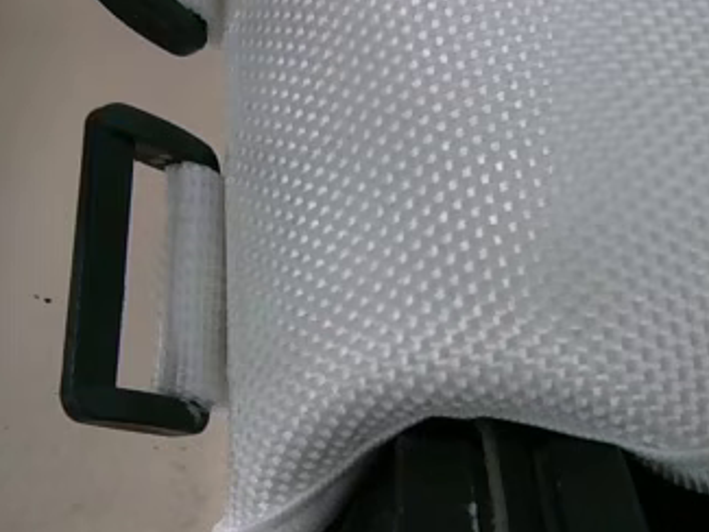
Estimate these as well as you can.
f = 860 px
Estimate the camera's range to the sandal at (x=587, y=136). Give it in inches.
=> About 2.8 in.
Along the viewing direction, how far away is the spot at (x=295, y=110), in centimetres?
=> 8.7 cm from the camera.
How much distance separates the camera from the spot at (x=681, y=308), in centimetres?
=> Around 6.6 cm.
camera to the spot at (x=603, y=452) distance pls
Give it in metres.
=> About 0.064 m.
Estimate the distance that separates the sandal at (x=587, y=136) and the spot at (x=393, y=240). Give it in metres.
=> Approximately 0.019 m.
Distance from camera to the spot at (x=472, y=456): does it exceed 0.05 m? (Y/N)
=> Y
